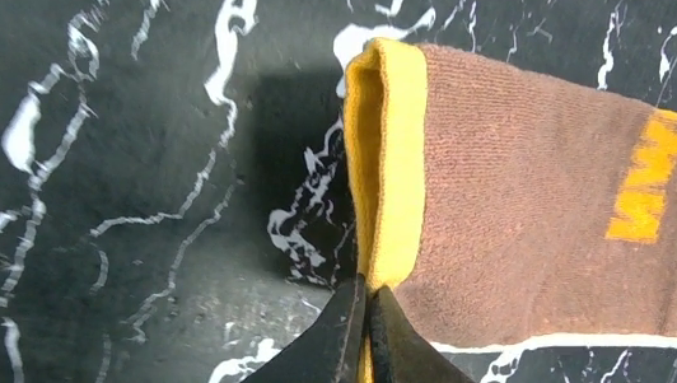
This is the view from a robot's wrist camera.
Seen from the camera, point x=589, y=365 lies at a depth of 295 millimetres.
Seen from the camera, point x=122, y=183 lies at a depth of 215 millimetres.
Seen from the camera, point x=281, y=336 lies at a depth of 241 millimetres.
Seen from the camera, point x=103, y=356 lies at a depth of 221 millimetres.
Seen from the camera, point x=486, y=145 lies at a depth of 204 millimetres.
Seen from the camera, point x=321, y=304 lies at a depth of 244 millimetres.
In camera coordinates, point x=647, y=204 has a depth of 279 millimetres.
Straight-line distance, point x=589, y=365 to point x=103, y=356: 248 millimetres.
